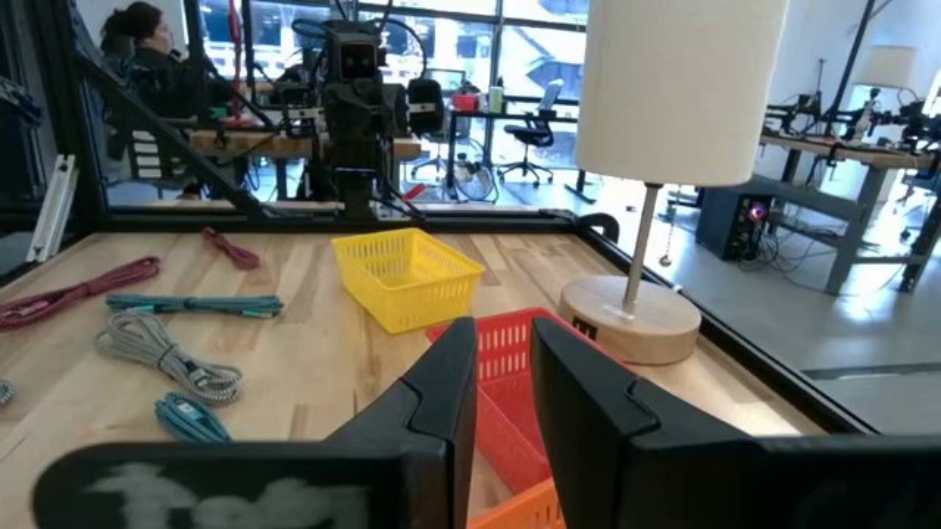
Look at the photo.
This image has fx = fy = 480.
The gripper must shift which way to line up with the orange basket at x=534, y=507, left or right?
right
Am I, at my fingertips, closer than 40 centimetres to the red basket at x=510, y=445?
yes
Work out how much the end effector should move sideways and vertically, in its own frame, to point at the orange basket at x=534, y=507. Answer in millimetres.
19 millimetres to the right and 123 millimetres down
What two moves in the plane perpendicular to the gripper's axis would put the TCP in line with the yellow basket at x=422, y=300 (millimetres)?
56 millimetres to the left and 145 millimetres down
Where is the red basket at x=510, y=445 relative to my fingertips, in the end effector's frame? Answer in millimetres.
14 millimetres to the right, 142 millimetres down and 126 millimetres forward
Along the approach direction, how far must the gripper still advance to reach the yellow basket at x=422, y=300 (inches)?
13.0 inches
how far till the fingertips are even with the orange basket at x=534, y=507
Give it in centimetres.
6.6 centimetres
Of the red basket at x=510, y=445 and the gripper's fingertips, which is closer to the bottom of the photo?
the red basket at x=510, y=445
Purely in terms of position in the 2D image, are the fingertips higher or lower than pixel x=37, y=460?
higher
